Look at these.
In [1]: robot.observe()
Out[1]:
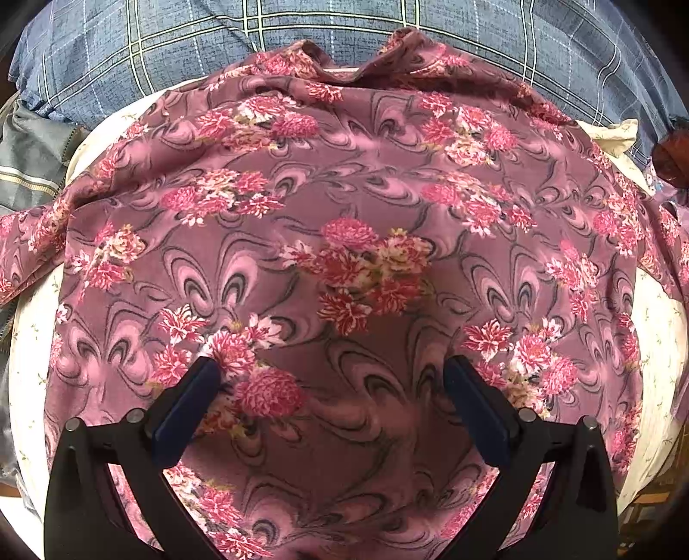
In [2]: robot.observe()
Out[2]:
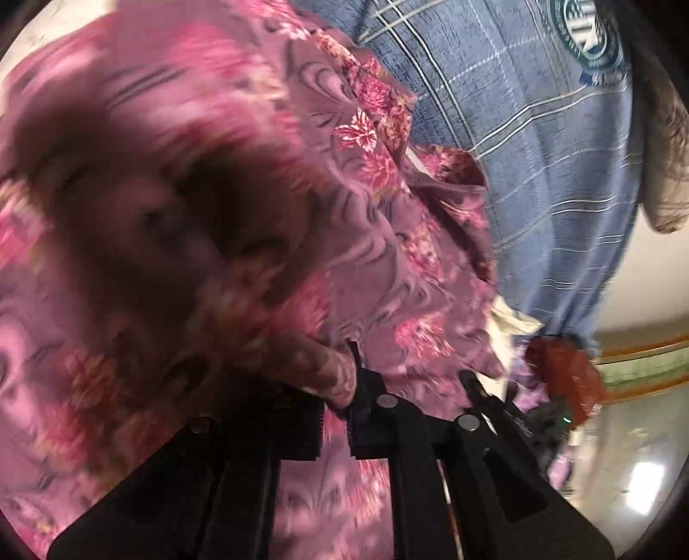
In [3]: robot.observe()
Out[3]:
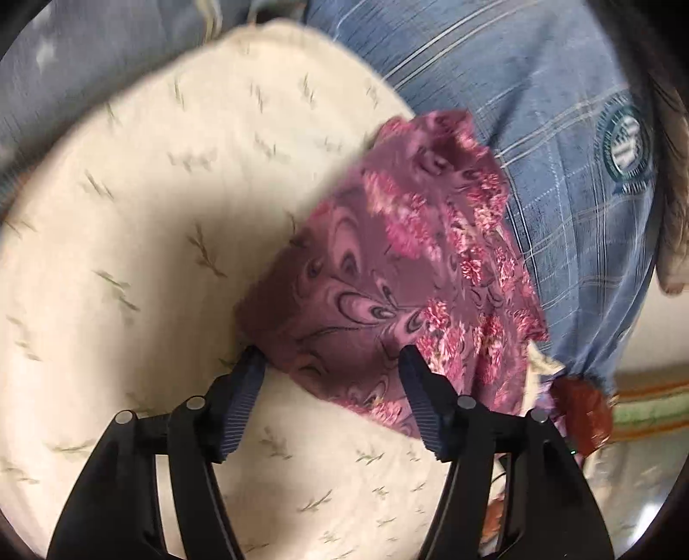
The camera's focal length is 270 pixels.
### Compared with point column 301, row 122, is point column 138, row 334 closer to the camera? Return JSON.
{"estimate": true}

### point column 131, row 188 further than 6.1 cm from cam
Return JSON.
{"estimate": true}

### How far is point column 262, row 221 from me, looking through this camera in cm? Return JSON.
{"estimate_cm": 13.5}

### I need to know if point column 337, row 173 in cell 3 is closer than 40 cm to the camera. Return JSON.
{"estimate": true}

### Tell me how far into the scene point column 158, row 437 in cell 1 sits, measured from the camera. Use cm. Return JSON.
{"estimate_cm": 5.5}

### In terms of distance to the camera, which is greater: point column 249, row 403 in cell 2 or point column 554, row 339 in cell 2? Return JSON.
{"estimate": "point column 554, row 339 in cell 2"}

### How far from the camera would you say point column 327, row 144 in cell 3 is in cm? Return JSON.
{"estimate_cm": 16.7}

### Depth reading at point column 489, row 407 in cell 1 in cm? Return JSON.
{"estimate_cm": 6.9}

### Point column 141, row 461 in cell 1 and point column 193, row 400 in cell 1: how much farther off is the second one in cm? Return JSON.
{"estimate_cm": 3.8}

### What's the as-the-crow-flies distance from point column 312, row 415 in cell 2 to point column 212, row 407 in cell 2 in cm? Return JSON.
{"estimate_cm": 3.5}

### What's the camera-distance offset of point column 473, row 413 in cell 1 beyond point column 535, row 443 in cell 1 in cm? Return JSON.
{"estimate_cm": 3.0}

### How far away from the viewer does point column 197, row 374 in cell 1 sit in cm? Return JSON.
{"estimate_cm": 9.0}

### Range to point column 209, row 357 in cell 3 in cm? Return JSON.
{"estimate_cm": 11.1}

